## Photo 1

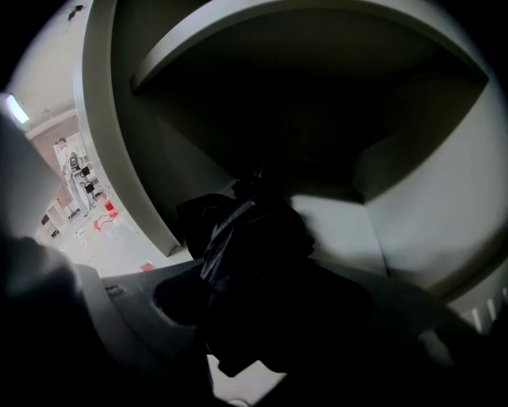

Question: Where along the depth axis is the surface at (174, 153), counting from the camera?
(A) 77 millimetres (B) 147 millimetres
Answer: (B) 147 millimetres

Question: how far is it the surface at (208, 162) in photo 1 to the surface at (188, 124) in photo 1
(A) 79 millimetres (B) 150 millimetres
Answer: (A) 79 millimetres

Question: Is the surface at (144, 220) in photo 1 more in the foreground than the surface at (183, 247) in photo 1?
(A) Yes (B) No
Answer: (A) Yes

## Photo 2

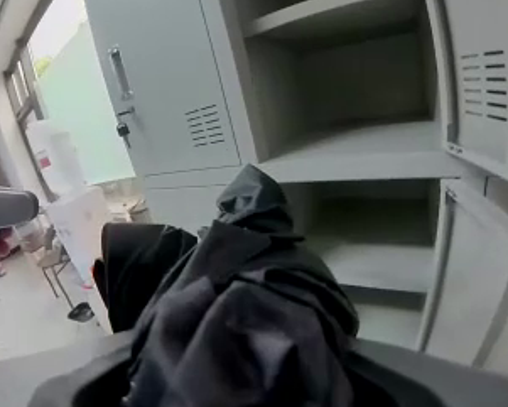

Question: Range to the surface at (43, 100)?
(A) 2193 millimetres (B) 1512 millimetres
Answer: (A) 2193 millimetres

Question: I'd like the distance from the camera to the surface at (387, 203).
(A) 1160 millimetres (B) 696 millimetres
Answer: (B) 696 millimetres

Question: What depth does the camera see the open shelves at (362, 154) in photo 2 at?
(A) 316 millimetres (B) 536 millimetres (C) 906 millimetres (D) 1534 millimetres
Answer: (A) 316 millimetres

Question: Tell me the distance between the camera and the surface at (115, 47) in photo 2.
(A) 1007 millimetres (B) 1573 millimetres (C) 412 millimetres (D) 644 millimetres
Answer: (C) 412 millimetres

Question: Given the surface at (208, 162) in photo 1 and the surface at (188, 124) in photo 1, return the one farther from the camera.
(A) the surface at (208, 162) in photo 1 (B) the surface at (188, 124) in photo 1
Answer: (A) the surface at (208, 162) in photo 1

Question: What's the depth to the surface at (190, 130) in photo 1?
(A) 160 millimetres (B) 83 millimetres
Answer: (A) 160 millimetres

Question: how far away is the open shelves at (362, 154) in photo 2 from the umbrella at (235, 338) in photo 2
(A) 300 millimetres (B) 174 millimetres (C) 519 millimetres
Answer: (A) 300 millimetres

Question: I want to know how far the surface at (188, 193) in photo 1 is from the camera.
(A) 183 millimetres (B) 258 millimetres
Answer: (A) 183 millimetres

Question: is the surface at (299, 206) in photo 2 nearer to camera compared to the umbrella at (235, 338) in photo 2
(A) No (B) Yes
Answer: (A) No

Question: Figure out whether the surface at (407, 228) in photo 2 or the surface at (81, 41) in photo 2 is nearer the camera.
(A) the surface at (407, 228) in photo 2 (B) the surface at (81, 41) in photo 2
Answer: (A) the surface at (407, 228) in photo 2

